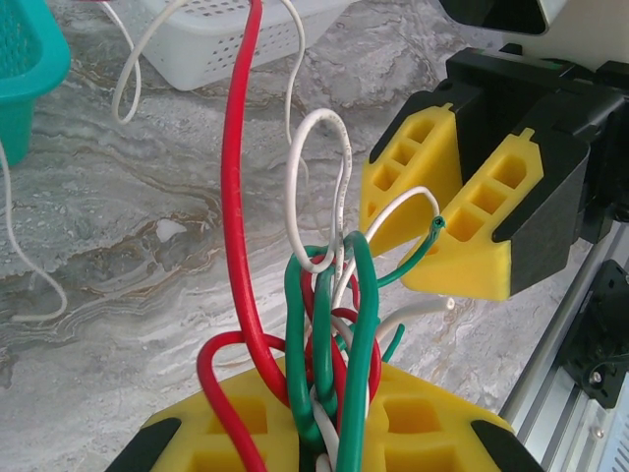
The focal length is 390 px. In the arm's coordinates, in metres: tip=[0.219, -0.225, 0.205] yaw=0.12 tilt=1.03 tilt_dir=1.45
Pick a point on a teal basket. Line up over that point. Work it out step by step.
Teal basket: at (33, 46)
Where the gripper would land: (215, 431)
Gap right in the picture ≈ -0.139 m
Gap up in the picture ≈ 0.179 m
Picture right, in the arm's axes = (cos(yaw), sin(yaw)) = (cos(0.12), sin(0.12)) = (0.993, 0.120)
Picture up, in the arm's axes = (-sin(yaw), cos(yaw)) = (-0.120, 0.993)
Move = gap right * picture right + gap up * picture up = -0.139 * (0.993, 0.120) + 0.179 * (-0.120, 0.993) = (-0.160, 0.161) m
Target = tip + move = (0.219, -0.225) + (-0.160, 0.161) = (0.059, -0.064) m
Distance to move = sqrt((-0.160)^2 + 0.161^2) = 0.227 m
Already lined up (within 0.02 m)? 0.227 >= 0.02, so no
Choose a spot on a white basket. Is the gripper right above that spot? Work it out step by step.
White basket: at (193, 48)
Where the gripper would land: (215, 431)
Gap right in the picture ≈ -0.064 m
Gap up in the picture ≈ 0.248 m
Picture right, in the arm's axes = (cos(yaw), sin(yaw)) = (cos(0.12), sin(0.12)) = (0.993, 0.120)
Picture up, in the arm's axes = (-sin(yaw), cos(yaw)) = (-0.120, 0.993)
Move = gap right * picture right + gap up * picture up = -0.064 * (0.993, 0.120) + 0.248 * (-0.120, 0.993) = (-0.093, 0.239) m
Target = tip + move = (0.219, -0.225) + (-0.093, 0.239) = (0.126, 0.014) m
Distance to move = sqrt((-0.093)^2 + 0.239^2) = 0.256 m
Lined up (within 0.02 m)? 0.256 >= 0.02, so no
